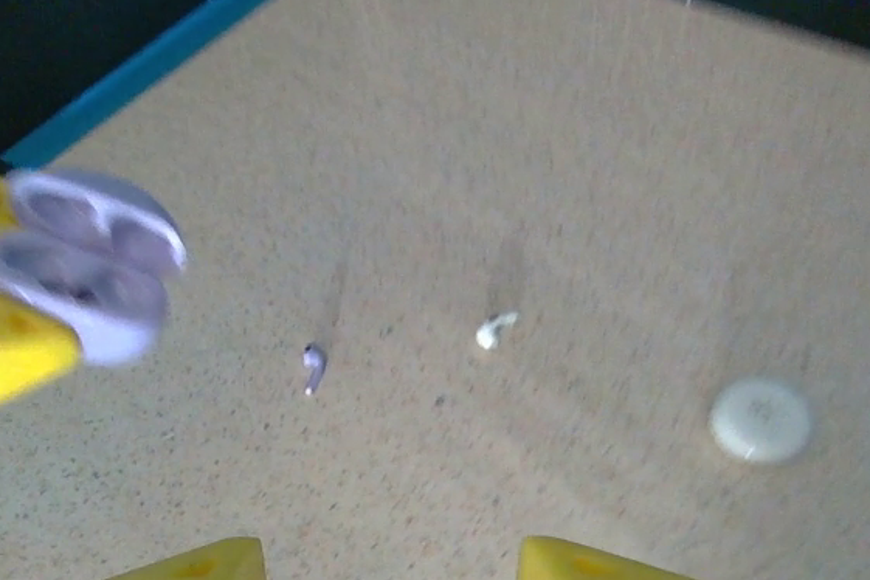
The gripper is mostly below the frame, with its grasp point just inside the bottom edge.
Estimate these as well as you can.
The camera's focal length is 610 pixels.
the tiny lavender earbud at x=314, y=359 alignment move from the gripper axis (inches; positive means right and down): -1.9, 4.7
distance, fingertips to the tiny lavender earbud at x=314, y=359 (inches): 12.6
